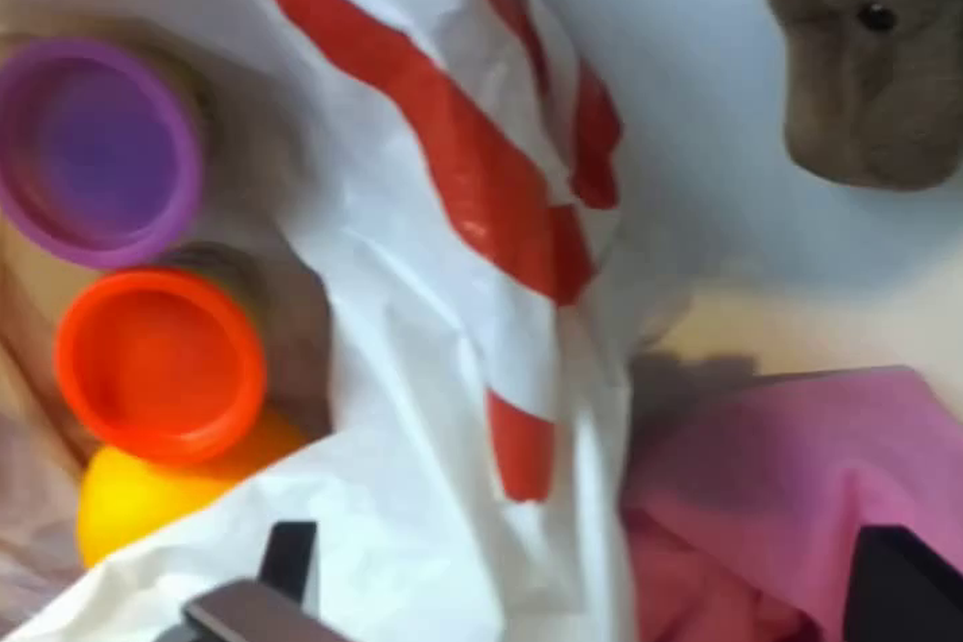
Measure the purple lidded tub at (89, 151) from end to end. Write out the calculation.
Actual size ≈ 4.8 cm
Edges: (13, 221), (166, 83)
Size in the image = √((166 − 13)² + (221 − 83)²) = 206 px
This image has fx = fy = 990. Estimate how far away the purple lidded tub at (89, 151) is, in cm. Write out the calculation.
Distance from the camera = focal length × actual size / size in the image = 990 × 4.8 / 206 = 23.1 cm
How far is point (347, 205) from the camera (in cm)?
23.4
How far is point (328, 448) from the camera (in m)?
0.232
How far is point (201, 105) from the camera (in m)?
0.227
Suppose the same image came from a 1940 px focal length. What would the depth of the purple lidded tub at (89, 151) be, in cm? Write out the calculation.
Distance from the camera = focal length × actual size / size in the image = 1940 × 4.8 / 206 = 45.2 cm
